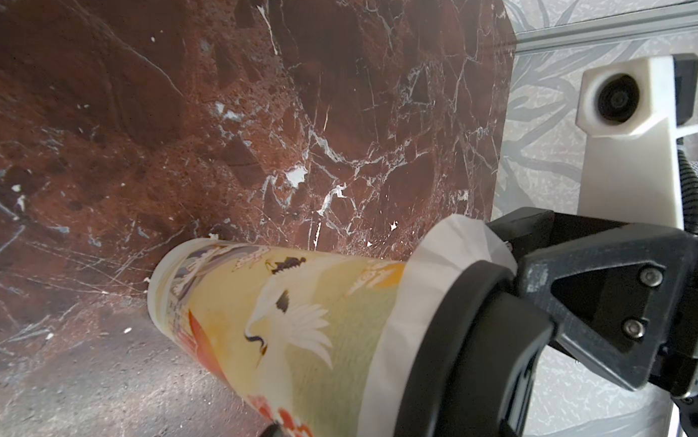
how much further back is the spot at <439, 197> compared to the black domed lid near <446, 392>
=> ~16.3in
Checking: how far is the spot at <486, 173> from my camera right now?
=> ~25.6in
Work out how far the spot at <247, 306> is from the camera's viewpoint.
=> ~5.0in
Which object, the spot at <531, 97> or the spot at <360, 261>, has more distance to the camera?
=> the spot at <531, 97>
What distance separates the spot at <397, 117> from the camera?
=> ~14.8in
Estimate how far from the lens the spot at <400, 68> is.
=> ~14.6in
